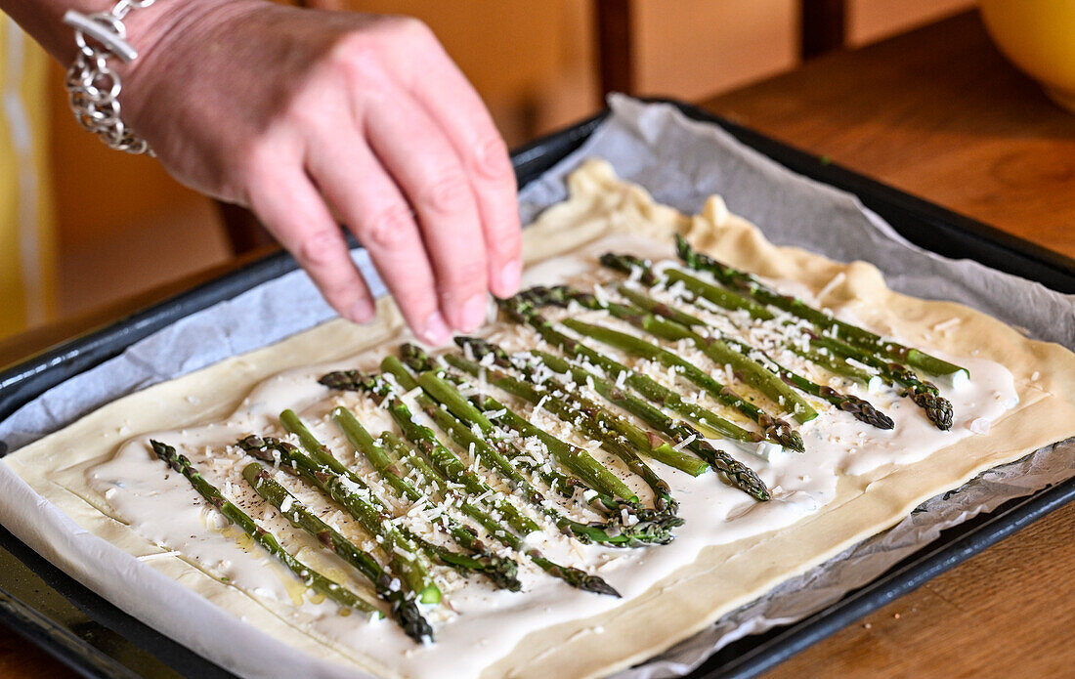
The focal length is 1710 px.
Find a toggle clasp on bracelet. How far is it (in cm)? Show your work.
Location: (101, 33)
Endpoints: (64, 14), (137, 52)
Apparent size = √((137 − 64)² + (52 − 14)²) = 82 px
Real size ≈ 2.8 cm
Distance from the camera = focal length × real size / apparent size = 1710 × 2.8 / 82 = 58.4 cm
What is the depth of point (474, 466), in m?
0.681
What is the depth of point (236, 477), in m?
0.692
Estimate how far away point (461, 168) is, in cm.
54.9
